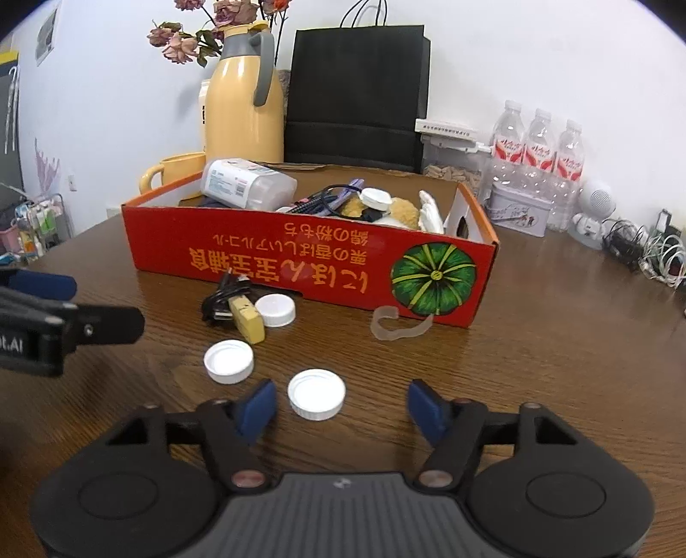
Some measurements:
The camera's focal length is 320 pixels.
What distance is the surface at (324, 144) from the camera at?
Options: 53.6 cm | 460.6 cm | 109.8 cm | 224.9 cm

53.6 cm

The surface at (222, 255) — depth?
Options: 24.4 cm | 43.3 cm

24.4 cm

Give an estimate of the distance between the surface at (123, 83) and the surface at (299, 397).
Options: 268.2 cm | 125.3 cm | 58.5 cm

125.3 cm

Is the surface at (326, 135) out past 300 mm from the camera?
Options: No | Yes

Yes

